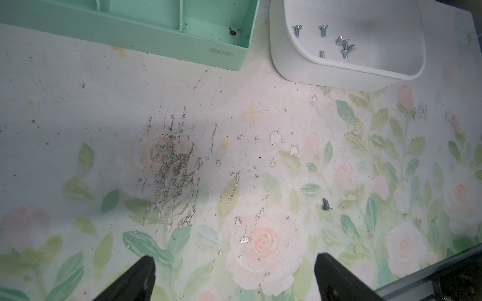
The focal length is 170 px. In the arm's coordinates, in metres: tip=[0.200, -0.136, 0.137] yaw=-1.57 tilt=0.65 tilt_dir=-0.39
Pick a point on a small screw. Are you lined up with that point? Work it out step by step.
Small screw: pixel (327, 208)
Going straight down, the gripper lands at: (208, 214)
Gap right in the image ≈ 0.183 m
Gap up in the image ≈ 0.000 m
Image right, in the arm's axes = (cos(yaw), sin(yaw)) = (cos(-1.57), sin(-1.57)) = (0.001, -1.000)
Image up, in the arm's axes = (-sin(yaw), cos(yaw)) = (1.000, 0.001)
Move = gap right * image right + gap up * image up = 0.183 * (0.001, -1.000) + 0.000 * (1.000, 0.001) = (0.000, -0.183) m
Goal = tip + move = (0.200, -0.136) + (0.000, -0.183) = (0.200, -0.319) m
Distance to move = sqrt(0.000^2 + (-0.183)^2) = 0.183 m
Lined up (within 0.02 m)? 0.183 >= 0.02, so no
